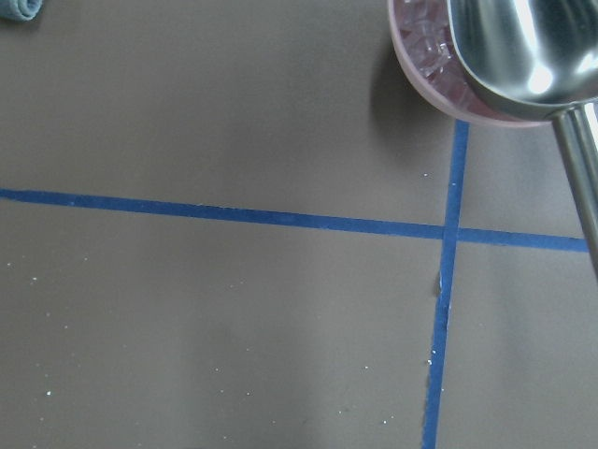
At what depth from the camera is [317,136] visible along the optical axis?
323 mm

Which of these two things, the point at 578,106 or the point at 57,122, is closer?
the point at 578,106

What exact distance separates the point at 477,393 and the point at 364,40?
27.3 cm

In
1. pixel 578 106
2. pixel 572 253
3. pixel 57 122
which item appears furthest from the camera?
pixel 57 122

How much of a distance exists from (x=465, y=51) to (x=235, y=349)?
25.2cm

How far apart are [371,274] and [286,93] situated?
0.150m

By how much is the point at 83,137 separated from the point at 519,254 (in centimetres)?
33.9

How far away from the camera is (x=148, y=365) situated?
1.092 feet

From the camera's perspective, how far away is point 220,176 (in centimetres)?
32.7

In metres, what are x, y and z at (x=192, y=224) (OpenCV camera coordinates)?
(-0.082, 0.001, 0.329)

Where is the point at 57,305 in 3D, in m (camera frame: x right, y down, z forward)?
(-0.189, 0.064, 0.337)

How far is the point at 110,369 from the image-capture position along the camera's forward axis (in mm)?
335

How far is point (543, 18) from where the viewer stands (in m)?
0.226

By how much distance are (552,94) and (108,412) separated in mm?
370

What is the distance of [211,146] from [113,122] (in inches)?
3.10

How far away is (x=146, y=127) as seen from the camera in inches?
13.00

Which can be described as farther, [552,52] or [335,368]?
[335,368]

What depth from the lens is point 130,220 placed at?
332 mm

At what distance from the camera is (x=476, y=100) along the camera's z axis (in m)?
0.248

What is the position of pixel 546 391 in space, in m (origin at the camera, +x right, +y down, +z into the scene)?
(0.180, 0.123, 0.316)

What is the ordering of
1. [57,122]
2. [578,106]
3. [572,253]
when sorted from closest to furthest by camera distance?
[578,106]
[572,253]
[57,122]

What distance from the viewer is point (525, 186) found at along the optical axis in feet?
1.032

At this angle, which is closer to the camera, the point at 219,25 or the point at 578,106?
the point at 578,106
